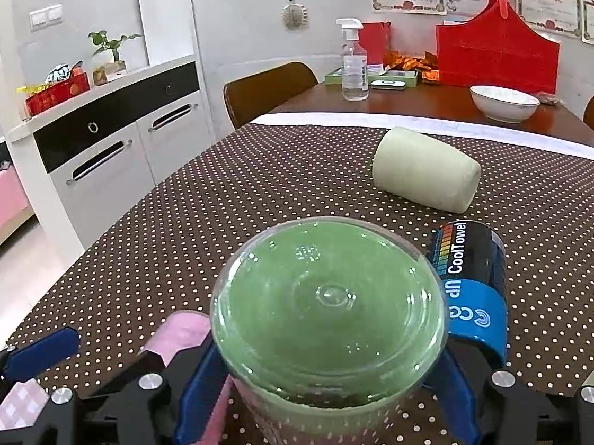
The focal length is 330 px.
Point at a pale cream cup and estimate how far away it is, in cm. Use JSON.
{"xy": [425, 168], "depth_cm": 32.5}
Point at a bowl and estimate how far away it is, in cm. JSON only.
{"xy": [505, 103], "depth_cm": 57.7}
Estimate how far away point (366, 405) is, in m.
0.08
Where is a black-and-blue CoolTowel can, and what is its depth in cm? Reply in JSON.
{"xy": [476, 277], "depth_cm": 18.3}
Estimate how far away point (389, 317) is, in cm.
9.0
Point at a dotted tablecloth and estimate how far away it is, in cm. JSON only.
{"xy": [272, 181], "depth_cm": 44.0}
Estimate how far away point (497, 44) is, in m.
0.80
